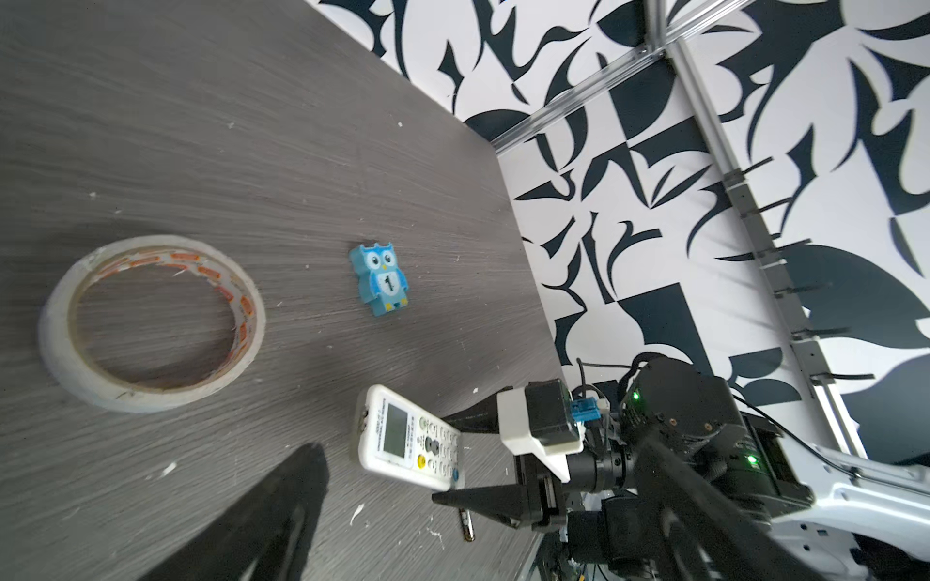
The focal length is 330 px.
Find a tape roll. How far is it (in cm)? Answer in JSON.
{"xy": [189, 255], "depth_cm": 20.3}
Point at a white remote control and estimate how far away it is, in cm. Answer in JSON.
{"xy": [405, 444], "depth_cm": 22.6}
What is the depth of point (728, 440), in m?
0.22
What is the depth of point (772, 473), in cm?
25.5
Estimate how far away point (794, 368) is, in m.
0.62
